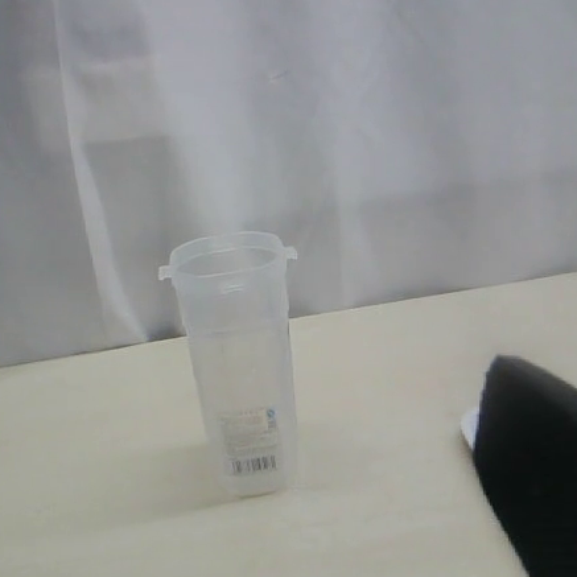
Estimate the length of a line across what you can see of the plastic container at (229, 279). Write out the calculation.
True span ≈ 17.7 cm
Opposite edges: (228, 235), (228, 490)
Span in pixels = 490 − 235 = 255 px
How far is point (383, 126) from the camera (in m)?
0.646
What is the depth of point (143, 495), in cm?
46.4
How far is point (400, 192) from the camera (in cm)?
67.1
